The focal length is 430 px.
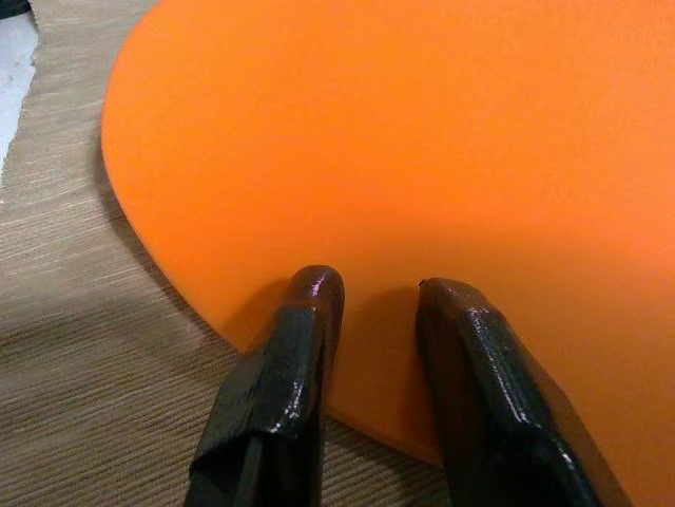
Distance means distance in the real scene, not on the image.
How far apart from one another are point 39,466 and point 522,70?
17.9 centimetres

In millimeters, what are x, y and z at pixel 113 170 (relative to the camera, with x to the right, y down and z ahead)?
(-74, -27, 137)

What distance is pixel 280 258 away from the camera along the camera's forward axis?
112mm

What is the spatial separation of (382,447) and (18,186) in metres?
0.147

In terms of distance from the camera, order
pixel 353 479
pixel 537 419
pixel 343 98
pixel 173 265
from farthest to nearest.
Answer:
pixel 343 98, pixel 173 265, pixel 353 479, pixel 537 419

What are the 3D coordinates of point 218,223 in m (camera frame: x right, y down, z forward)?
(-0.034, -0.009, 0.120)

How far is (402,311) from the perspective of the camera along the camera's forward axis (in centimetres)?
10.2

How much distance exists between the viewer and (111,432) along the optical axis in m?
0.093

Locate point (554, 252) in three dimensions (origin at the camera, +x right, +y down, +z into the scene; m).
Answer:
(0.056, -0.001, 0.112)

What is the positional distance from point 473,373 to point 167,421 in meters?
0.067

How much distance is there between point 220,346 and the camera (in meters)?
0.106

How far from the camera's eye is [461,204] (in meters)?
0.120

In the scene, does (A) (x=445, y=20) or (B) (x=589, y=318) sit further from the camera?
(A) (x=445, y=20)

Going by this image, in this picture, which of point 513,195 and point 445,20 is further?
point 445,20

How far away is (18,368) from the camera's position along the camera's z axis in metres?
0.102

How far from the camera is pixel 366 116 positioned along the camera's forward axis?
141 mm

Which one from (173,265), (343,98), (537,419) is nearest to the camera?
(537,419)

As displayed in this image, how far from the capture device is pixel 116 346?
0.105 m

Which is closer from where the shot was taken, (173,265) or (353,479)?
(353,479)

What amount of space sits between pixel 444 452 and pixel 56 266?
0.114 meters

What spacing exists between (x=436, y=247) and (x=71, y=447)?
96 millimetres

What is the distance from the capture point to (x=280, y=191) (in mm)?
125

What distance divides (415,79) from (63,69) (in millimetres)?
167
